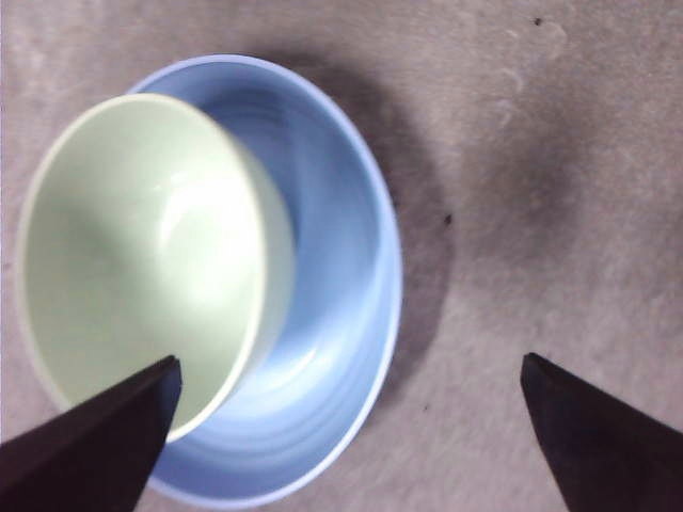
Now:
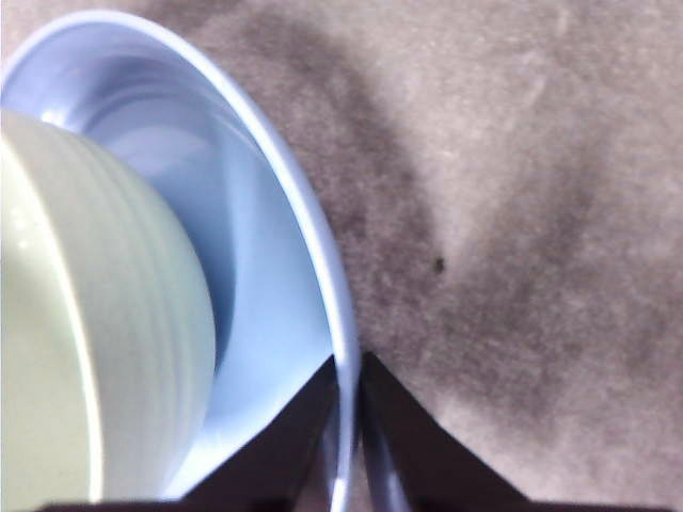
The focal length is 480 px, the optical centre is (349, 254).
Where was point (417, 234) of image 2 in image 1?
[434, 200]
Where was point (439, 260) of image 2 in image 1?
[448, 216]
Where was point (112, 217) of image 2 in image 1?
[258, 175]
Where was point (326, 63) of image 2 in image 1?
[378, 101]
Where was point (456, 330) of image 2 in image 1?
[458, 256]
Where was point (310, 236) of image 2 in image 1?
[382, 191]
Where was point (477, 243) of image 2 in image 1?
[472, 204]
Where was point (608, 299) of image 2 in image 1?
[543, 228]
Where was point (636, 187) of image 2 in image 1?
[556, 169]
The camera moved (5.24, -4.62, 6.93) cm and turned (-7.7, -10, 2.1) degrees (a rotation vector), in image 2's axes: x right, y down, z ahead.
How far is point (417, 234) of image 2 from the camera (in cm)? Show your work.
Same point in image 1: (434, 200)
Lens distortion: small
With the camera's turn undone = (434, 200) rotated by (7.7, 10, -2.1) degrees = (524, 124)
Disparity in y = 124 − 234 = -110 px
Pixels from centre = 124 − 254 = -130 px
Depth = (focal length × move down − pixels from centre × move ahead) ÷ disparity = (480 × (-4.62) − (-130) × 6.93) ÷ (-110) = (-2217.6 − (-900.9)) ÷ (-110) = -1316.7 ÷ (-110) = 12.0 cm
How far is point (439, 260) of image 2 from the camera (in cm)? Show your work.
Same point in image 1: (448, 216)
Lens distortion: small
With the camera's turn undone = (448, 216) rotated by (7.7, 10, -2.1) degrees = (540, 140)
Disparity in y = 140 − 260 = -120 px
Pixels from centre = 140 − 254 = -114 px
Depth = (focal length × move down − pixels from centre × move ahead) ÷ disparity = (480 × (-4.62) − (-114) × 6.93) ÷ (-120) = (-2217.6 − (-790.02)) ÷ (-120) = -1427.58 ÷ (-120) = 11.9 cm
